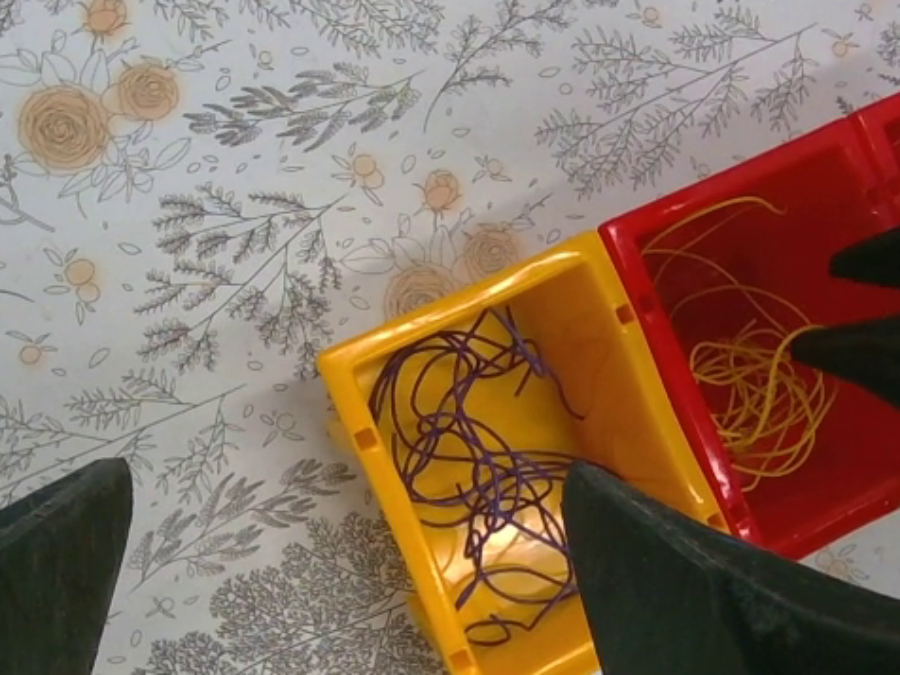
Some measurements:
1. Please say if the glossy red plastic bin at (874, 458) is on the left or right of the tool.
Compared with the jaws, the glossy red plastic bin at (874, 458) is off to the right.
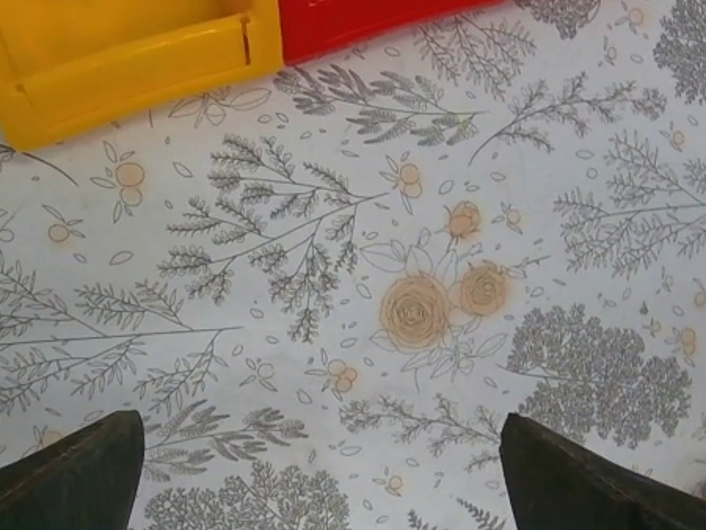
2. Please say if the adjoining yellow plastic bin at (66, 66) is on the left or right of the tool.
Compared with the jaws, the adjoining yellow plastic bin at (66, 66) is off to the left.
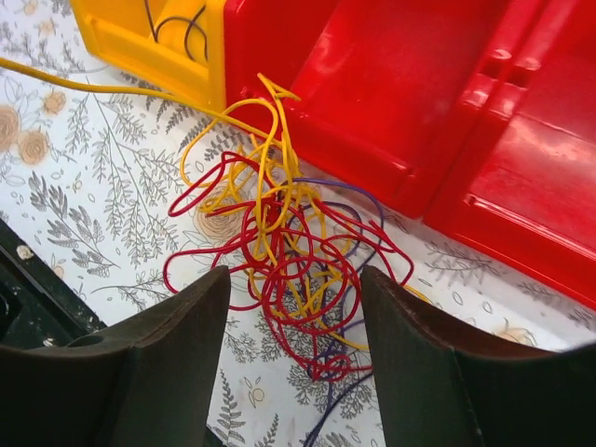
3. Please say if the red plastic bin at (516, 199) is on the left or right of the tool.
Compared with the jaws, the red plastic bin at (516, 199) is off to the right.
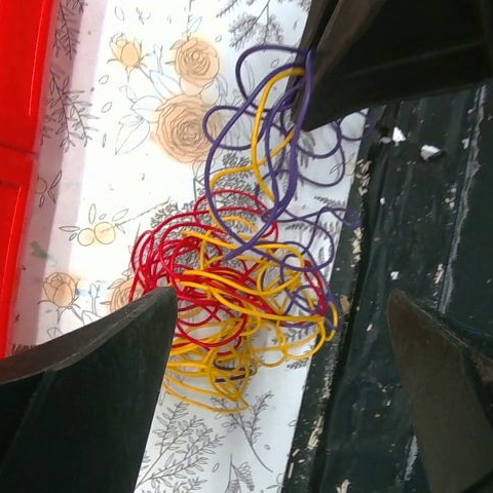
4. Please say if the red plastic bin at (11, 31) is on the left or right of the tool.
Compared with the jaws, the red plastic bin at (11, 31) is off to the left.
